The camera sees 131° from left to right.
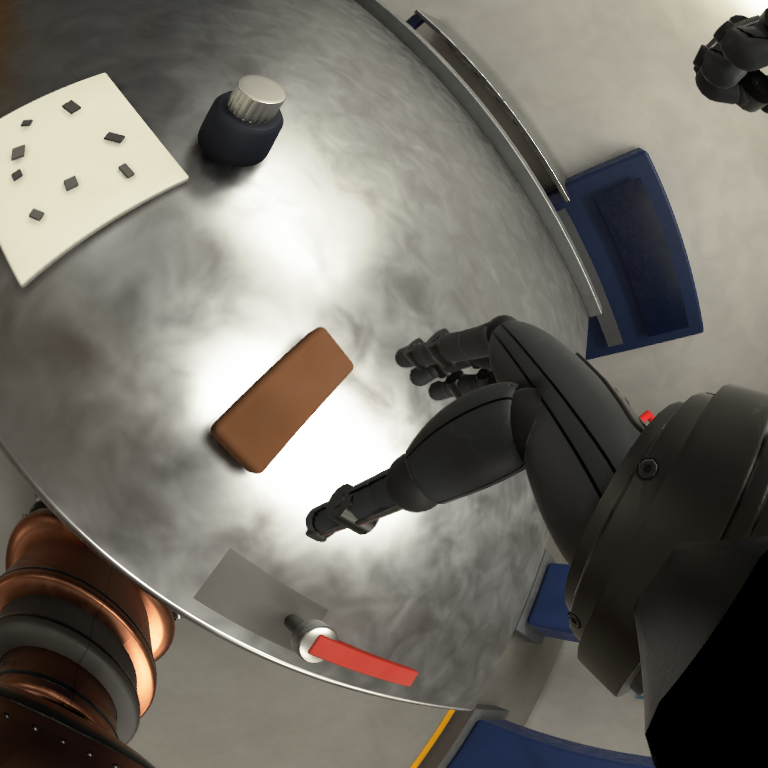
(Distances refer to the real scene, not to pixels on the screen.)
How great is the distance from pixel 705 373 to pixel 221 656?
4295mm

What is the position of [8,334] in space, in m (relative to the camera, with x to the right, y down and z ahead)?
(-0.273, -0.036, 0.132)

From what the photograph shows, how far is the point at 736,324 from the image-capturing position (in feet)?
6.06

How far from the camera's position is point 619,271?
83.72 inches

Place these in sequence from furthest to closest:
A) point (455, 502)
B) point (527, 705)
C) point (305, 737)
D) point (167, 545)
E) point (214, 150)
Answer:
point (527, 705) > point (305, 737) > point (455, 502) > point (214, 150) > point (167, 545)

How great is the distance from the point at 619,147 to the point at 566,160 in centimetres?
46.7

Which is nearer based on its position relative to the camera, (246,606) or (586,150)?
(246,606)

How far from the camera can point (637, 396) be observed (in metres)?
3.03

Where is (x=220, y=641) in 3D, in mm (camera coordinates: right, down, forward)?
(-570, 898, 836)

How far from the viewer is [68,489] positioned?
153 mm

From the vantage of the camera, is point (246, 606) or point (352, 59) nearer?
point (246, 606)

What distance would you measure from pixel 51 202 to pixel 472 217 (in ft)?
2.04

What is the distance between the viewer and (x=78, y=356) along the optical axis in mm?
172

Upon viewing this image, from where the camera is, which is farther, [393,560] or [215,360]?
[393,560]

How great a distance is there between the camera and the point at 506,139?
742 mm

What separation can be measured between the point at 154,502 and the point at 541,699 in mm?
4068

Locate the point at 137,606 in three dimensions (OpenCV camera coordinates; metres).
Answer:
(-0.543, 0.490, 0.485)

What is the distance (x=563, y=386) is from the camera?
71 mm

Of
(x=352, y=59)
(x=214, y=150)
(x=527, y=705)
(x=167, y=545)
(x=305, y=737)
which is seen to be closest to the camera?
(x=167, y=545)

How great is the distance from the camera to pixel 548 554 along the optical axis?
81.27 inches

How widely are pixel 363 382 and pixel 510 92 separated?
285.5 cm

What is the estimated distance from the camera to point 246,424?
227 millimetres

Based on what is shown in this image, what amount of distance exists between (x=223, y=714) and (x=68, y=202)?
5.080 feet
